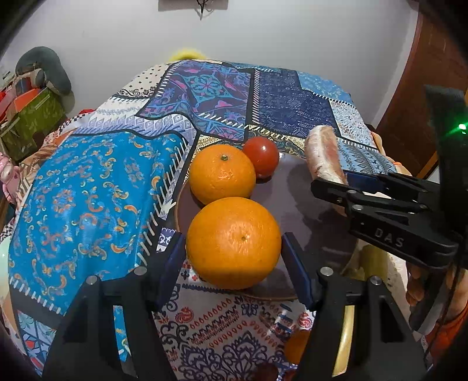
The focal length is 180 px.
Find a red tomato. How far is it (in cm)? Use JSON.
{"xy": [260, 150], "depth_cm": 20.0}
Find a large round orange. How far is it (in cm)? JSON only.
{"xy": [233, 237], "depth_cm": 9.7}
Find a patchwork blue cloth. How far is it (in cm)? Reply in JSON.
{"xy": [324, 88], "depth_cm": 41.7}
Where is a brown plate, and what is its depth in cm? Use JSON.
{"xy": [317, 226], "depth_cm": 17.7}
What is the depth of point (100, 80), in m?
0.80
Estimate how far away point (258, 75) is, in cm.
42.1
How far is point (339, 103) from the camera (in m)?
0.40
